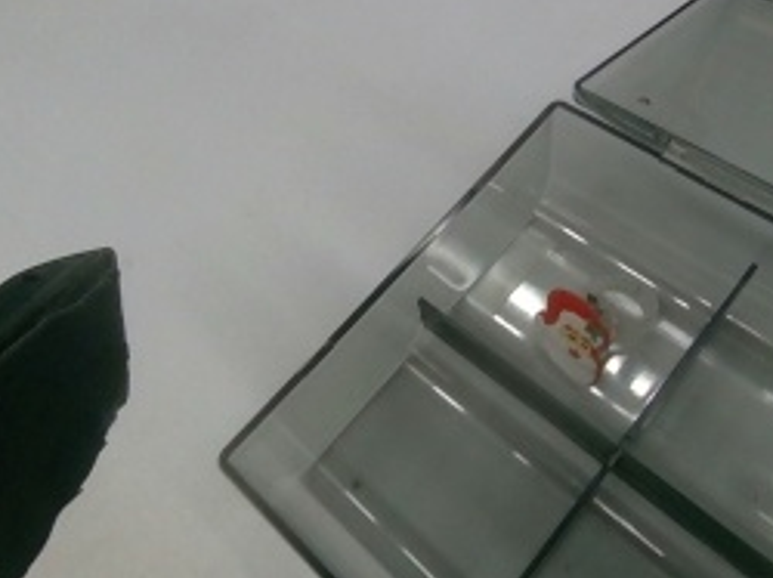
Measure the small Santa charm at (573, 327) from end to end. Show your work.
Actual span ≈ 2.2 cm
Opposite edges: (560, 370), (585, 294)
Apparent span = √((585 - 560)² + (370 - 294)²) = 80 px
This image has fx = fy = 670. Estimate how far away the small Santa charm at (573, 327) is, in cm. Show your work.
Distance = focal length · actual span / apparent span = 670 · 2.2 / 80 = 18.4 cm
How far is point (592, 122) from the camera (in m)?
0.174
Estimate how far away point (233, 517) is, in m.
0.182
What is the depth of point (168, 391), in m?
0.203
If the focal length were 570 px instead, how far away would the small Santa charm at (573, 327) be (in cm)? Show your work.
Distance = focal length · actual span / apparent span = 570 · 2.2 / 80 = 15.7 cm
